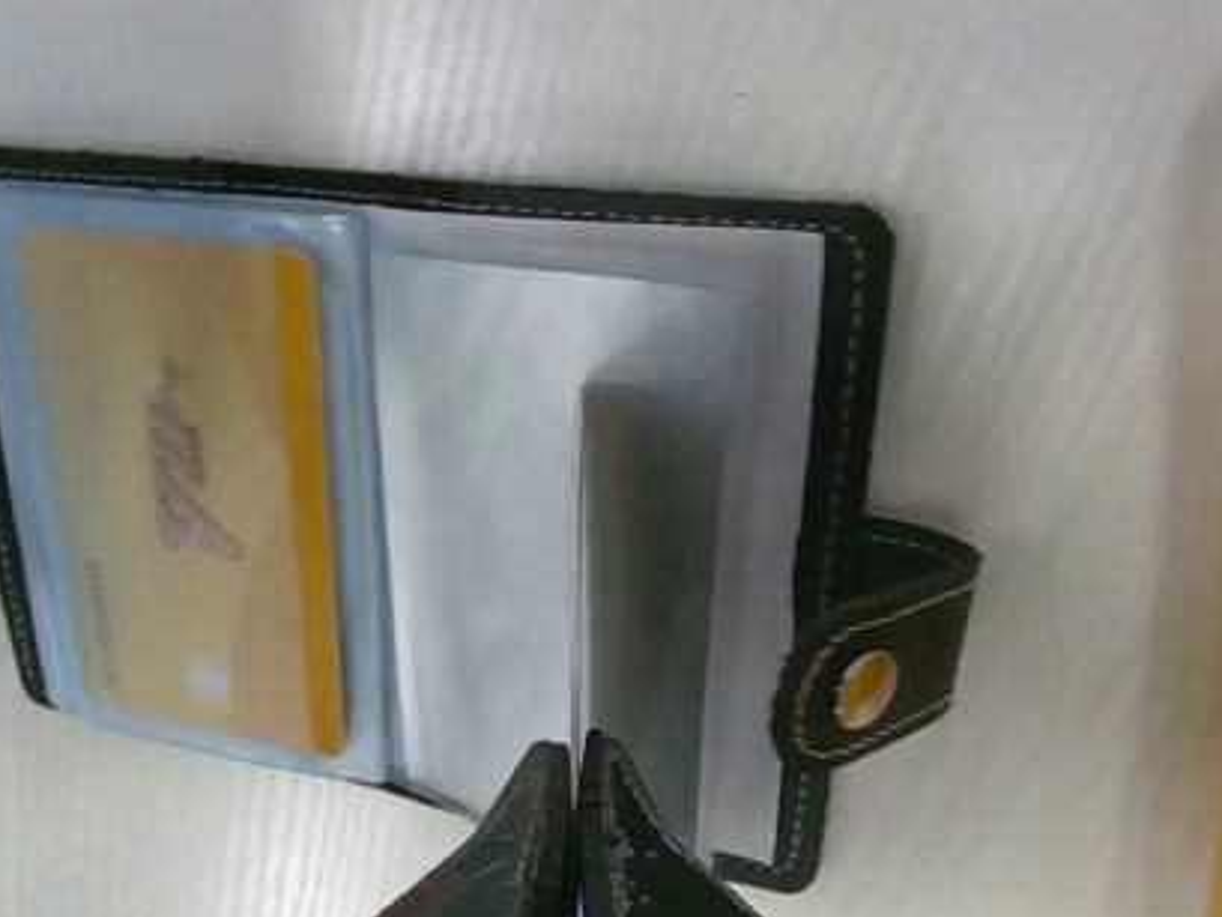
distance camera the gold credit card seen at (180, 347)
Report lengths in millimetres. Relative to the camera, the gold credit card seen at (180, 347) sits at a depth of 182 mm.
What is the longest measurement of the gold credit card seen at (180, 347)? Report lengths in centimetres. A ruler laid along the gold credit card seen at (180, 347) would read about 8.5 cm.
